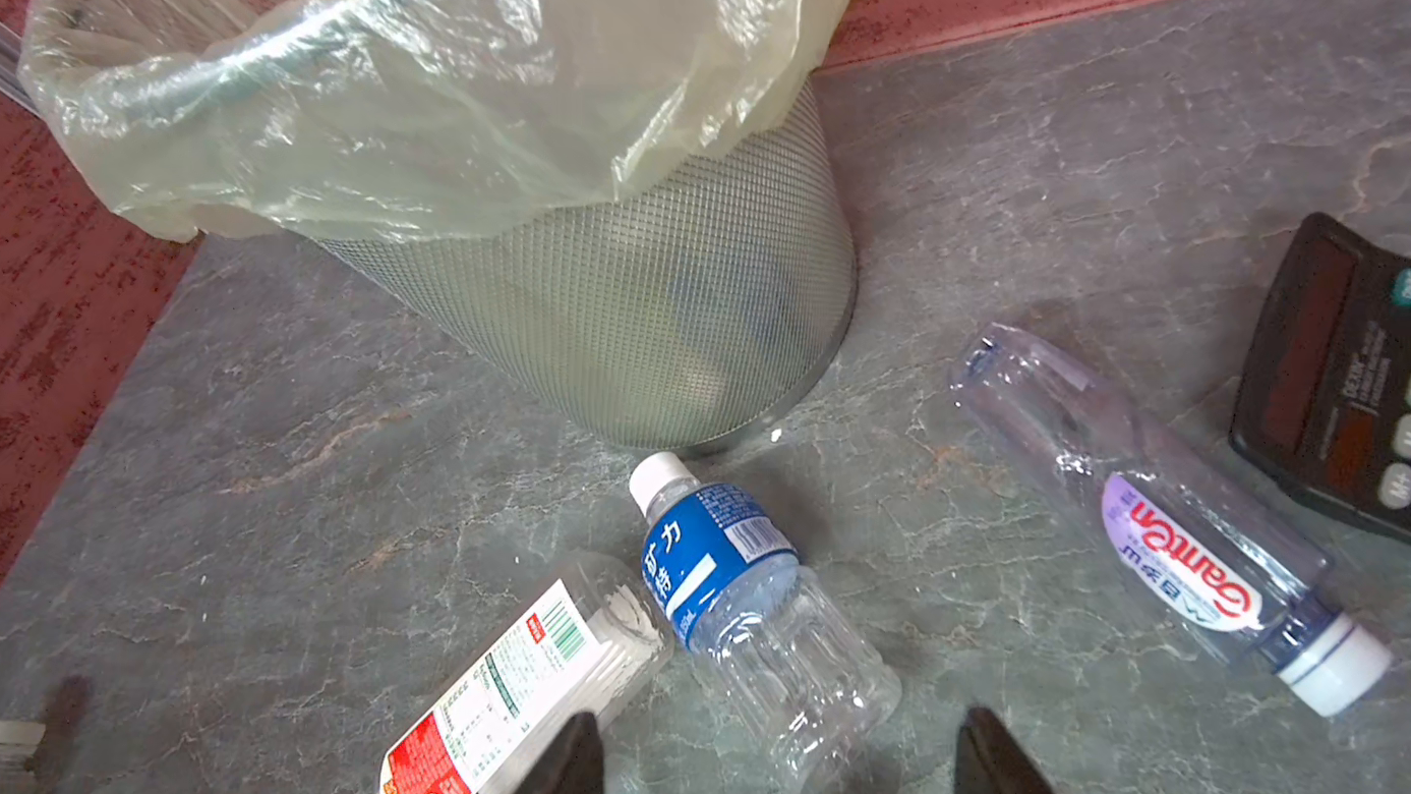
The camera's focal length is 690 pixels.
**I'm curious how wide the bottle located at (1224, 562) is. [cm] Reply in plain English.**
Probably around 4.8 cm.

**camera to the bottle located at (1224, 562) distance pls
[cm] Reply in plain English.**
Roughly 24.9 cm.

